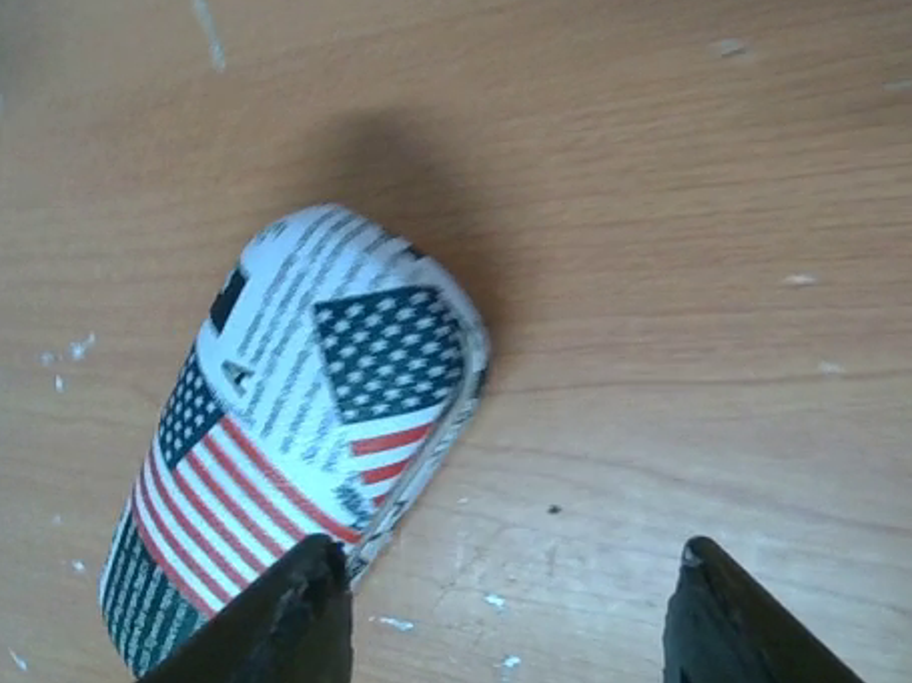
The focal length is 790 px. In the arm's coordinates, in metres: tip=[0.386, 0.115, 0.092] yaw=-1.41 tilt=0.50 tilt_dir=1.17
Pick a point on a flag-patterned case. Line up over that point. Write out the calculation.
Flag-patterned case: pixel (329, 383)
Going straight down, the gripper lands at: (675, 368)
Error right in the picture ~ -0.062 m
Error up in the picture ~ 0.001 m
Picture right, in the arm's axes = (cos(yaw), sin(yaw)) = (cos(-1.41), sin(-1.41)) = (0.160, -0.987)
Picture up, in the arm's axes = (-sin(yaw), cos(yaw)) = (0.987, 0.160)
Move = error right * picture right + error up * picture up = -0.062 * (0.160, -0.987) + 0.001 * (0.987, 0.160) = (-0.009, 0.061) m
Target = tip + move = (0.386, 0.115) + (-0.009, 0.061) = (0.377, 0.176) m
Distance to move = sqrt((-0.009)**2 + 0.061**2) = 0.062 m
Lined up before moving (within 0.02 m)? 0.062 >= 0.02, so no
